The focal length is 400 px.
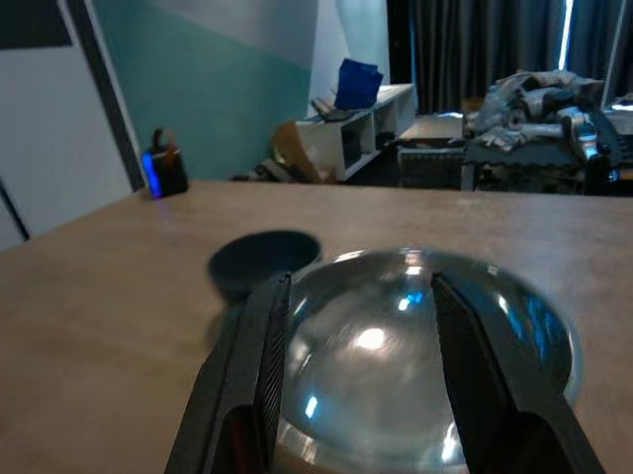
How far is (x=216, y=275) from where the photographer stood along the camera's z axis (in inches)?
12.32

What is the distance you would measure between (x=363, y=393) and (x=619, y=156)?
5.021 feet

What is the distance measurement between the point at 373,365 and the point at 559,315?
11.4 cm

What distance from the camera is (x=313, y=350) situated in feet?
0.897

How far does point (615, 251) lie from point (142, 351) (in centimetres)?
43.6

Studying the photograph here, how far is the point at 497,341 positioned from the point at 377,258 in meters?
0.216

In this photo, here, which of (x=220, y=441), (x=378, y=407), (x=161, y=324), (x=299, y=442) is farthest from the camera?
(x=161, y=324)

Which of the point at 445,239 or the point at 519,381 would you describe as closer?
the point at 519,381

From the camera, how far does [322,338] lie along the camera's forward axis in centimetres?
28.0

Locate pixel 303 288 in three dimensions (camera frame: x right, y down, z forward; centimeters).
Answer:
(-0.9, 3.8, 28.1)

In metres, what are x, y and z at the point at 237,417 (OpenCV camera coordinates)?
(-0.013, 0.030, 0.066)

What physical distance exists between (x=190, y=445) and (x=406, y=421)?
195 millimetres

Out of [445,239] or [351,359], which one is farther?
[445,239]

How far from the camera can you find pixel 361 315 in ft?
0.950

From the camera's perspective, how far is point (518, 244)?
412mm

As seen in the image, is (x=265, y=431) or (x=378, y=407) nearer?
(x=265, y=431)

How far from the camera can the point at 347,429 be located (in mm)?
229

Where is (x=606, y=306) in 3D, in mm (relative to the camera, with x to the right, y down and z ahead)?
(226, 56, 312)

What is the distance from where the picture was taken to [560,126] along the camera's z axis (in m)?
1.552

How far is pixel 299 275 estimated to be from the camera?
287mm

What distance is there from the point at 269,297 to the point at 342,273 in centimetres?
20.5

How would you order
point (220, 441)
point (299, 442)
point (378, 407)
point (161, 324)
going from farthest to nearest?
point (161, 324) > point (378, 407) > point (299, 442) > point (220, 441)

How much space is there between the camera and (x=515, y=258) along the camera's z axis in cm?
38.9
